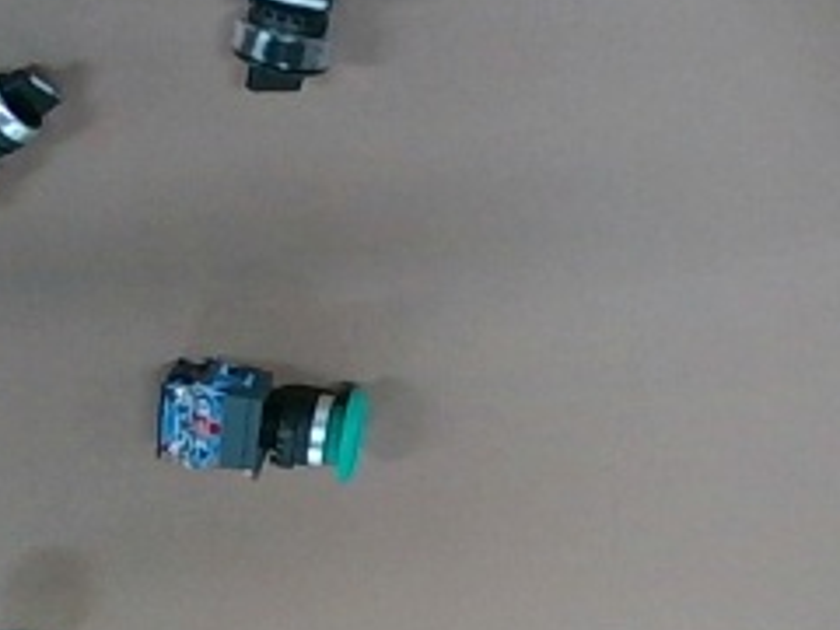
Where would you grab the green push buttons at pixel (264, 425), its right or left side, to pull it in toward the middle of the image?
right
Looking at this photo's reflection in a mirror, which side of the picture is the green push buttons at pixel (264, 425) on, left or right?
right
